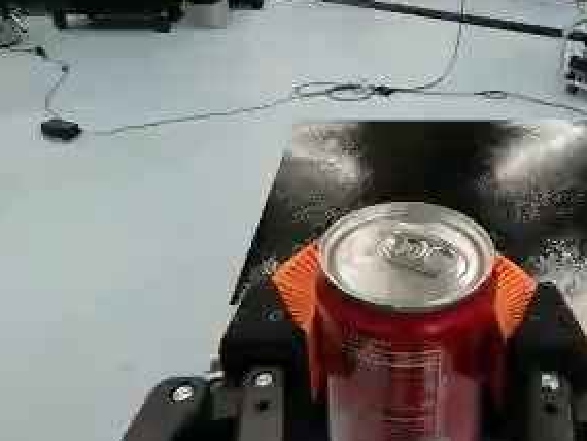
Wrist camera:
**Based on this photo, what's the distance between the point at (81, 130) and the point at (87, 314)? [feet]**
As the crow flies, the point at (81, 130) to the point at (87, 314) is 4.4 feet.

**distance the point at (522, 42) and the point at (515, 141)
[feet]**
Measured in 3D, the distance from the point at (522, 42) to the point at (515, 141) is 12.0 feet.

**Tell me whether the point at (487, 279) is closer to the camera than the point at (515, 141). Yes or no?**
Yes

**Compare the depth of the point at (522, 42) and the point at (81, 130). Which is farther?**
Of the point at (522, 42) and the point at (81, 130), the camera is farther from the point at (522, 42).

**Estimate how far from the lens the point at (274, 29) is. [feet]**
From where the picture was taken, the point at (274, 29) is about 13.7 feet away.

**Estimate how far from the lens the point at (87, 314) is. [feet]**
Seen from the camera, the point at (87, 314) lies at a depth of 5.1 feet.

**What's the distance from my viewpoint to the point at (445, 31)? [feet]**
From the lens, the point at (445, 31) is about 12.9 feet away.

